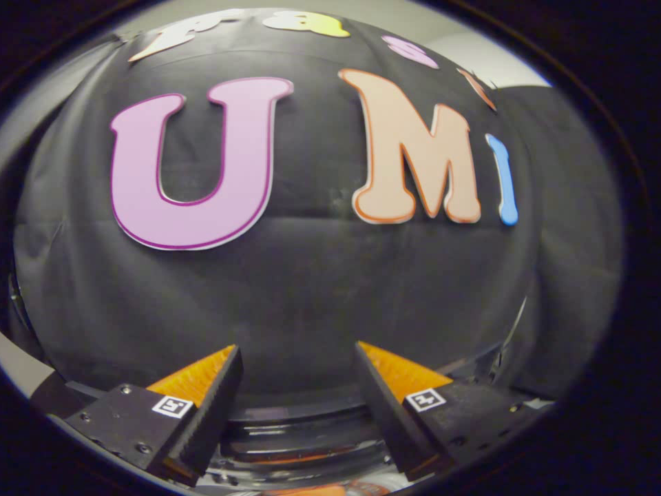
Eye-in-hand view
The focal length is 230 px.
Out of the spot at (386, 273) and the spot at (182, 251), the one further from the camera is the spot at (386, 273).
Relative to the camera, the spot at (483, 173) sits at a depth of 0.45 m.
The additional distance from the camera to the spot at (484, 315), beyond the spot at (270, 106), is 0.26 m.
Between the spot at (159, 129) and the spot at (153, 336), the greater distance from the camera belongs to the spot at (153, 336).
